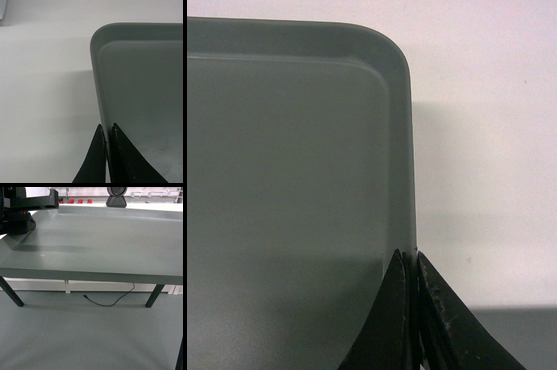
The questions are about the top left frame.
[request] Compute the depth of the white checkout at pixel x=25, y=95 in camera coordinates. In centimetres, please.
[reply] 19 cm
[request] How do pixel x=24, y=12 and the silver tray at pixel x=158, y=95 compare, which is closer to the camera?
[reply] the silver tray at pixel x=158, y=95
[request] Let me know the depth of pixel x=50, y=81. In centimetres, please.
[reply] 20 cm
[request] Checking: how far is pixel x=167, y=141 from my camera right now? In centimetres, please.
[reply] 10 cm
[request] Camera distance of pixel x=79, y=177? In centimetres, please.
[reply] 6 cm
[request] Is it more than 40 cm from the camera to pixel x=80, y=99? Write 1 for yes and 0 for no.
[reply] 0
